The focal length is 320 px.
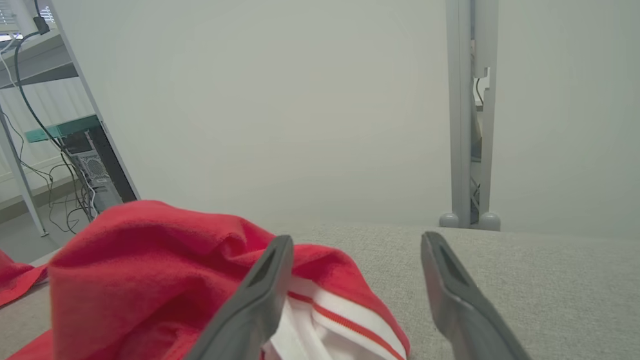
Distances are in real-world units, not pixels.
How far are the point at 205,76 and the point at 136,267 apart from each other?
0.702 m

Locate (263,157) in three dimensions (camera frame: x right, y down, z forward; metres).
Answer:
(-0.128, -0.050, 0.757)

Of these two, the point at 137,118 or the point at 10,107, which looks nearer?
the point at 137,118

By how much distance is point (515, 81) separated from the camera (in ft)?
1.555

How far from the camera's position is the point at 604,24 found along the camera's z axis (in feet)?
1.310

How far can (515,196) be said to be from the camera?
528mm

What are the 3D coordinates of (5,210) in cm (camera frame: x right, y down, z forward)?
(-202.5, 20.5, 218.7)

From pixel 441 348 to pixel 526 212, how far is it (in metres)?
0.457

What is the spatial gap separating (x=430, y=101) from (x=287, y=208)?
41.2 centimetres

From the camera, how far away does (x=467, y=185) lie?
56.4 cm

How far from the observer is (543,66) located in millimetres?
449

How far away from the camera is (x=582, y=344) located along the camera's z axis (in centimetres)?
16.0

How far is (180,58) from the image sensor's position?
0.765m

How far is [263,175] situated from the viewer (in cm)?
78.0

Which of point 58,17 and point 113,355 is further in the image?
point 58,17

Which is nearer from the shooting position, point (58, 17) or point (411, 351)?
point (411, 351)

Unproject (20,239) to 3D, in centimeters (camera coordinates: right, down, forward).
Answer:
(-161.7, 32.4, 181.6)

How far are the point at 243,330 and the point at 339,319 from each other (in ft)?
0.262

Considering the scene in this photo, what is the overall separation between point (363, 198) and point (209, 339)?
61.5 centimetres

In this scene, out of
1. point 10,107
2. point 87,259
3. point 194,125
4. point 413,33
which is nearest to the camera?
point 87,259

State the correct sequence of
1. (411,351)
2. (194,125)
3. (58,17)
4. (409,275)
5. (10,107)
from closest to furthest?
(411,351) < (409,275) < (194,125) < (58,17) < (10,107)

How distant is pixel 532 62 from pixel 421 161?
0.226m

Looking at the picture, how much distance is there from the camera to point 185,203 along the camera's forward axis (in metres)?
0.949
